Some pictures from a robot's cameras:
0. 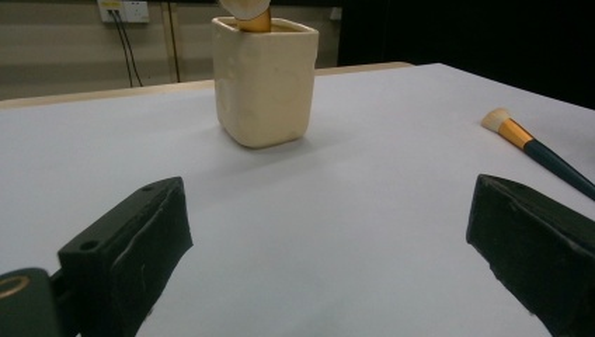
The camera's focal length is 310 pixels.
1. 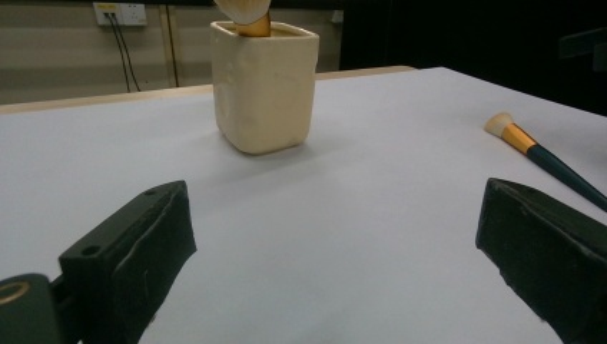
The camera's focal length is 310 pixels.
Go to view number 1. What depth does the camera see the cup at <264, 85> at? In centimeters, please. 26.2 cm or so.
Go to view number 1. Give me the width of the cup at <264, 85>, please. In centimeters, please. Best guess: 9.6 cm.
